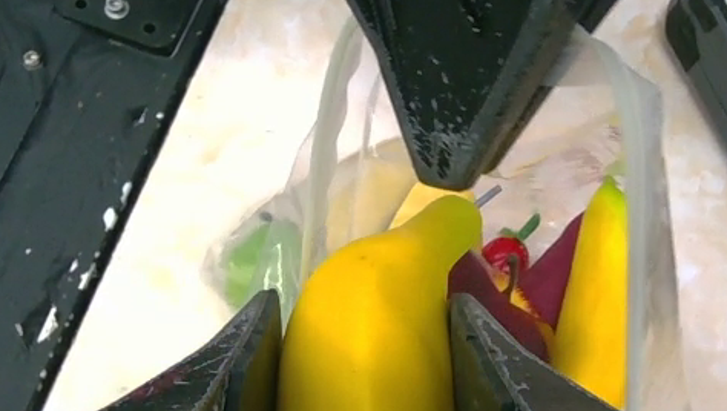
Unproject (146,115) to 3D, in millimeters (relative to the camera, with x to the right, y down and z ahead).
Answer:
(-120, -50, 373)

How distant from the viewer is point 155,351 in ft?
1.114

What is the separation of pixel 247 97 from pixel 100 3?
0.318 feet

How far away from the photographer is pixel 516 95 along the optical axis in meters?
0.100

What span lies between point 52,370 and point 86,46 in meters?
0.177

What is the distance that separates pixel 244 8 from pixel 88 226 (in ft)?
0.513

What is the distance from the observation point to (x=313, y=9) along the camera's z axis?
1.336 ft

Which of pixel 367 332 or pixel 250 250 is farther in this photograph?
pixel 250 250

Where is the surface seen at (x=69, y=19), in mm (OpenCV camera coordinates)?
(-164, -104, 377)

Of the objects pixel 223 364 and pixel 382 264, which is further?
pixel 382 264

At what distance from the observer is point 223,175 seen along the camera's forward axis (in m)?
0.370

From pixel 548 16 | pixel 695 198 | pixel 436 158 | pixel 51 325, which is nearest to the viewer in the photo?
pixel 548 16

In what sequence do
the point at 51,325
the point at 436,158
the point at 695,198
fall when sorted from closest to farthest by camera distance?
1. the point at 436,158
2. the point at 51,325
3. the point at 695,198

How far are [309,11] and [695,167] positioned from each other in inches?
10.23

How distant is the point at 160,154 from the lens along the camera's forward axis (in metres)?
0.370

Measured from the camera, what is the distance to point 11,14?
375 mm

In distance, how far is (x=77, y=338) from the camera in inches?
13.26

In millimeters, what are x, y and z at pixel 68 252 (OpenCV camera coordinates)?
(-152, 24, 346)

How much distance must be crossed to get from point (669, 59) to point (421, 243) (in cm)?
35.7

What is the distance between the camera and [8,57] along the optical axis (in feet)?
1.205

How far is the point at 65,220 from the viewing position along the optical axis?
350 mm

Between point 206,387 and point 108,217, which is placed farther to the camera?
point 108,217

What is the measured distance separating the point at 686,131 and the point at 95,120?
356 mm
